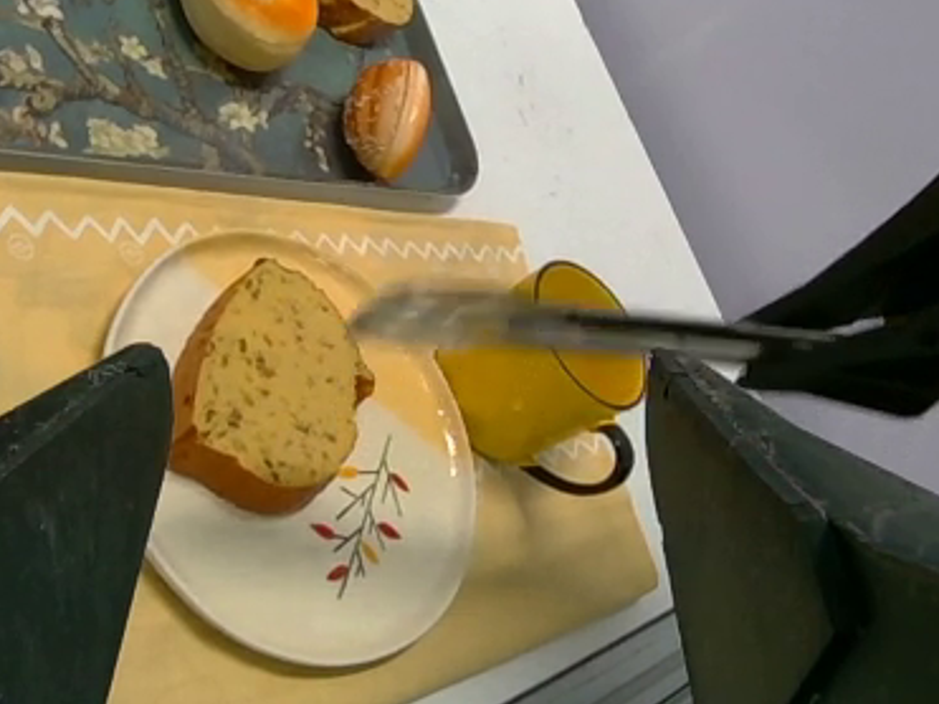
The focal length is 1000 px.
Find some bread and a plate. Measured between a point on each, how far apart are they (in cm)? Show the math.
Bread: at (269, 381), depth ≈ 42.7 cm
Plate: at (337, 583), depth ≈ 43.1 cm
Offset in the image plane ≈ 9.3 cm
Depth offset = 43.1 − 42.7 = 0.4 cm
Distance = √(offset in the image plane² + depth offset²) = √(9.3² + 0.4²) = 9.3 cm
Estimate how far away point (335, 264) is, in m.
0.52
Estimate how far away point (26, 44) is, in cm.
45.3
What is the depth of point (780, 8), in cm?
89.3
